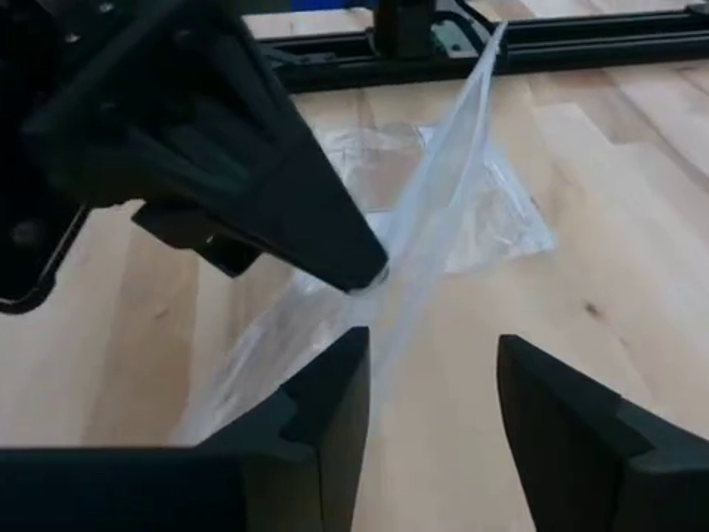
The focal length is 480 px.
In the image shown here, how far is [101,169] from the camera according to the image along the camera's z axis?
0.119 m

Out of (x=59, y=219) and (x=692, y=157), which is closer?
(x=59, y=219)

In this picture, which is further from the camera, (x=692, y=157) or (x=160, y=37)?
(x=692, y=157)

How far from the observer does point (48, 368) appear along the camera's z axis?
25.2cm

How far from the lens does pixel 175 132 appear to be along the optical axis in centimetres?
12.7

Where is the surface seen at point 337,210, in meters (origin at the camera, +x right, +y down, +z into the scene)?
(-0.004, -0.014, 0.126)

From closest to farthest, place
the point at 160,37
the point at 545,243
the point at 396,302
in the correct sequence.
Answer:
1. the point at 160,37
2. the point at 396,302
3. the point at 545,243

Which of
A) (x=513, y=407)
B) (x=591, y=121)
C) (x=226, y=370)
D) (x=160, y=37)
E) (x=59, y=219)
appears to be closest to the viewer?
(x=513, y=407)

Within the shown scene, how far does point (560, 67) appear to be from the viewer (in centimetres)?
43.7

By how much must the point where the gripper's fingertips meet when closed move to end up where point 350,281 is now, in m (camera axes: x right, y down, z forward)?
(-0.020, -0.015, 0.018)

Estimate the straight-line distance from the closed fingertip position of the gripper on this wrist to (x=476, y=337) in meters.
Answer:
0.150

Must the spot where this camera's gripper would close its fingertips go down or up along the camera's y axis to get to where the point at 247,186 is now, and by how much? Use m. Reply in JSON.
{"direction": "up", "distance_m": 0.039}

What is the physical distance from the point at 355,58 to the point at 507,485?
0.362 meters

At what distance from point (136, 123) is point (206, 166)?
0.019 meters

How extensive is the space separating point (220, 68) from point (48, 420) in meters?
0.196

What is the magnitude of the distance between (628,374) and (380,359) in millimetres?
125

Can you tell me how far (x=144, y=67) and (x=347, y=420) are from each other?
0.094 meters

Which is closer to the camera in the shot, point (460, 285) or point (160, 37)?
point (160, 37)

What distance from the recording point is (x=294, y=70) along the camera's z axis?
0.413 m

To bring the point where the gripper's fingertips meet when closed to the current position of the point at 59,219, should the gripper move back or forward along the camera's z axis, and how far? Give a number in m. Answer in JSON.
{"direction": "forward", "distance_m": 0.029}

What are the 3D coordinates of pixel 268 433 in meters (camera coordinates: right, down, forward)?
(-0.011, 0.021, 0.062)

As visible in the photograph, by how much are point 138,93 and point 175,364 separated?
0.164 m

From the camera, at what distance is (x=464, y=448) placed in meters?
0.211

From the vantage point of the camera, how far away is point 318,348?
25.1 cm

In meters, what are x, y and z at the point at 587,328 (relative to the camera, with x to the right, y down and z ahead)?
(0.126, 0.034, 0.249)

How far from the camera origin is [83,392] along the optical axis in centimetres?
24.1

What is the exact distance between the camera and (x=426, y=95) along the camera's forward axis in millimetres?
415
